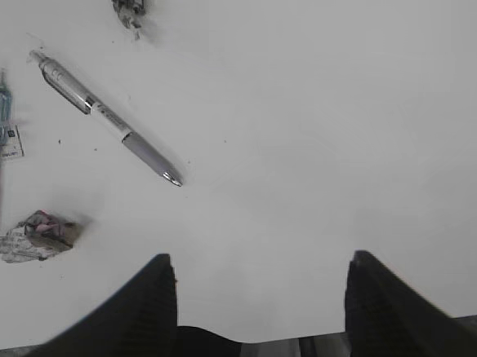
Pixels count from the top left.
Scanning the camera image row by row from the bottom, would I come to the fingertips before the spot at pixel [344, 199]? yes
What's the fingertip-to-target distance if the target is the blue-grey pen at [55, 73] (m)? 0.26
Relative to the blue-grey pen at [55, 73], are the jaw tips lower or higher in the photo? lower
